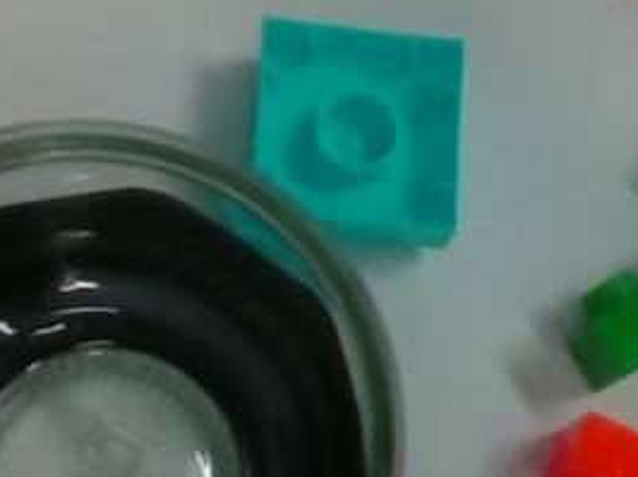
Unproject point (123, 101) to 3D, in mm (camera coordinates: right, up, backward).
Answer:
(-30, 21, -233)

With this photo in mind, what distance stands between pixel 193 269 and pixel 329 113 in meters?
0.04

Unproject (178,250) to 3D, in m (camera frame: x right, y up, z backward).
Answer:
(-0.019, -0.002, -0.198)

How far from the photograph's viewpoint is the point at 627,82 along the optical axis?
0.24 metres

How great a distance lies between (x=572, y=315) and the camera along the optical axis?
0.758 ft

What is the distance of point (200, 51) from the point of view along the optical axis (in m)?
0.24

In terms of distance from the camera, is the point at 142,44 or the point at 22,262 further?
the point at 142,44

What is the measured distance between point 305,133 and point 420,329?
0.04 meters

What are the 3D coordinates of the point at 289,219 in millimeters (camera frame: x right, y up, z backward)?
(-4, 2, -183)

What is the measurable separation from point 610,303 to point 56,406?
0.09 m

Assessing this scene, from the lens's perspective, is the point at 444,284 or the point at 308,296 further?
the point at 444,284

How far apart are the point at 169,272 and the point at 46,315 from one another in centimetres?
2.0

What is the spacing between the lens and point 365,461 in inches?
7.13

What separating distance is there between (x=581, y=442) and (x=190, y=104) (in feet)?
0.27

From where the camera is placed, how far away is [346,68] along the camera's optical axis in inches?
8.98

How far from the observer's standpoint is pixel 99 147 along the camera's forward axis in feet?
0.60

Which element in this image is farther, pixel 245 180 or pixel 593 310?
pixel 593 310

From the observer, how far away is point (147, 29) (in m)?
0.24

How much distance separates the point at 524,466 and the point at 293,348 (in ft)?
0.16

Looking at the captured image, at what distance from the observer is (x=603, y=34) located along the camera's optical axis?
0.807 ft

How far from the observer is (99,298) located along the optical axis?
20.9 centimetres
